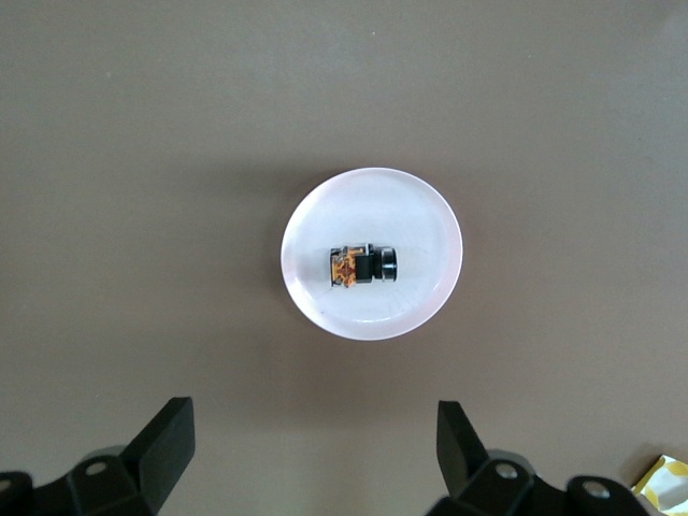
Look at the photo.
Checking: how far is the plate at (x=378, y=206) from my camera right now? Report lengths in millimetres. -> Around 421mm.
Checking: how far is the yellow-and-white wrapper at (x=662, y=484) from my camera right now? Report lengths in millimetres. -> Around 564mm.
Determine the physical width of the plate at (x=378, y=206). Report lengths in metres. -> Around 0.187m.
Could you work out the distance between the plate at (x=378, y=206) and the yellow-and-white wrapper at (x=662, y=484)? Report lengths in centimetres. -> Around 55.6cm.
